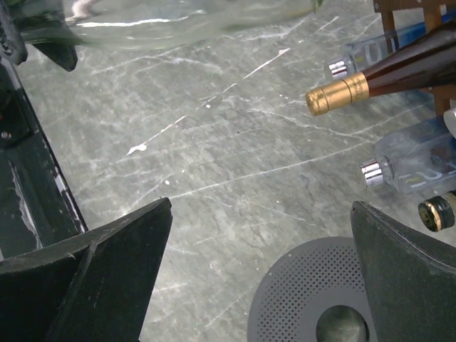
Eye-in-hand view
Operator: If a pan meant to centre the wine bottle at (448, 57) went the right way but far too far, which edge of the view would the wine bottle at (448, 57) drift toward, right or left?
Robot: Left
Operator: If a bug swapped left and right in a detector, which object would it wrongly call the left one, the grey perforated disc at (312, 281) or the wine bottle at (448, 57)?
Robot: The wine bottle
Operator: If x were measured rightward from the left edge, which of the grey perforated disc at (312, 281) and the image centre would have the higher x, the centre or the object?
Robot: The object
